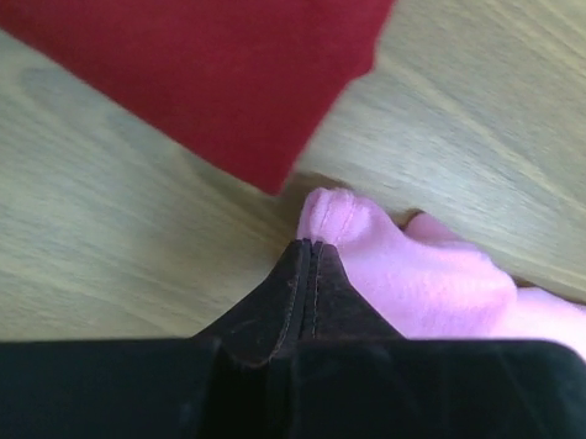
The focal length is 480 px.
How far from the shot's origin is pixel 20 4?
115 millimetres

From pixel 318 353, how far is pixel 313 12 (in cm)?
10.9

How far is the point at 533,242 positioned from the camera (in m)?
0.182

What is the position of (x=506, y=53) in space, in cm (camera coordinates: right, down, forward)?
(7.4, -5.8, 15.9)

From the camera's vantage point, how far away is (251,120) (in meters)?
0.135

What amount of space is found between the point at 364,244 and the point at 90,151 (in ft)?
0.297

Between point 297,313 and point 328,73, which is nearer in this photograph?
point 297,313

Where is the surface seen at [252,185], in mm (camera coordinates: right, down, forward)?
(-13, -11, 159)

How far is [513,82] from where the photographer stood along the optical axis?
16.3cm

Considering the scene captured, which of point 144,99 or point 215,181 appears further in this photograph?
point 215,181

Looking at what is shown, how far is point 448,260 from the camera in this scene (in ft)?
0.548

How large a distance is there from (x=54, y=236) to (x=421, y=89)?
0.126 meters

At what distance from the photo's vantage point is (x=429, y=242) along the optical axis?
0.554 feet

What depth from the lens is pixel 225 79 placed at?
0.128 meters

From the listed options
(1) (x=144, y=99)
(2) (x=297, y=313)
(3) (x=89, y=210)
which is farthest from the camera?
(3) (x=89, y=210)

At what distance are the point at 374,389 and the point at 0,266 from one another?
0.155 meters

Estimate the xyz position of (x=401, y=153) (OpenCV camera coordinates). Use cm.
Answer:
(3.8, -2.3, 16.4)

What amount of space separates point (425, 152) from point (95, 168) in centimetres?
10.7

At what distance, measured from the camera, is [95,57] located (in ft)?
0.401

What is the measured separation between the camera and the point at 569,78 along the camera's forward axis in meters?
0.165

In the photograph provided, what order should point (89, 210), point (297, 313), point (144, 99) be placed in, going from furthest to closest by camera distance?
1. point (89, 210)
2. point (144, 99)
3. point (297, 313)

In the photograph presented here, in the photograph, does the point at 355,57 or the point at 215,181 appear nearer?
the point at 355,57
